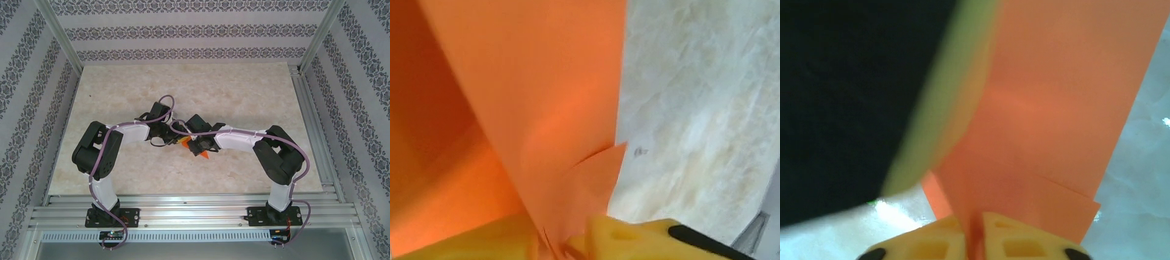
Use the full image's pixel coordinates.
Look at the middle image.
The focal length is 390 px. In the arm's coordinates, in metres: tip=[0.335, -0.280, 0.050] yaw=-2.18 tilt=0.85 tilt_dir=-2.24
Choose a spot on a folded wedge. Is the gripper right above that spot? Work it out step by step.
Folded wedge: at (515, 30)
Spot straight below the gripper: (481, 175)
Gap right in the image ≈ 0.016 m
Gap up in the image ≈ 0.039 m
Image right, in the arm's axes = (cos(yaw), sin(yaw)) = (cos(-2.18), sin(-2.18)) = (-0.572, -0.820)
Image up, in the arm's axes = (-sin(yaw), cos(yaw)) = (0.820, -0.572)
Move = gap right × image right + gap up × image up = 0.016 × (-0.572, -0.820) + 0.039 × (0.820, -0.572) = (0.023, -0.035) m
Target = tip + move = (0.335, -0.280) + (0.023, -0.035) = (0.358, -0.315) m
Length of the move = √(0.023² + (-0.035)²) = 0.042 m
Lined up (within 0.02 m)? 0.042 ≥ 0.02, so no
